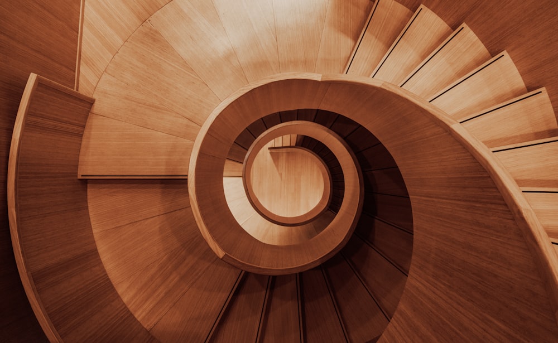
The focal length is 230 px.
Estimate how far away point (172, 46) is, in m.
3.527
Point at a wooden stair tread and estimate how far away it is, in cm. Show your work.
Pixel: (481, 88)
Edges: (439, 107), (517, 71)
Size in the image = √((517 − 439)² + (107 − 71)²) = 86 px
True size ≈ 110.0 cm
Depth = focal length × true size ÷ size in the image = 230 × 110.0 ÷ 86 = 294.2 cm
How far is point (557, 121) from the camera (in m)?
2.742
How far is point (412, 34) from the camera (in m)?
3.311
